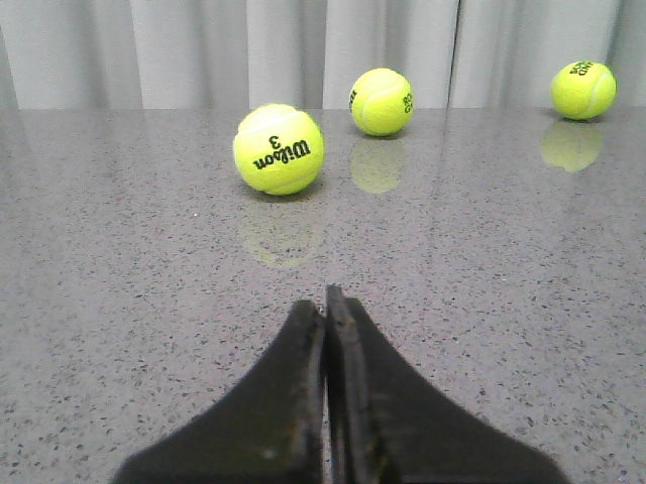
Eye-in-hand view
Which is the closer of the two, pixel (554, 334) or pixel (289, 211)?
Of pixel (554, 334) and pixel (289, 211), the lower depth value goes to pixel (554, 334).
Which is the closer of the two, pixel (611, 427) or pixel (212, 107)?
Of pixel (611, 427) and pixel (212, 107), the lower depth value goes to pixel (611, 427).
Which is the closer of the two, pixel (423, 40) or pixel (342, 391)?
Of pixel (423, 40) and pixel (342, 391), the lower depth value goes to pixel (342, 391).
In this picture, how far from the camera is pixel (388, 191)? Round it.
In this image, the depth of pixel (388, 191) is roughly 40 cm.
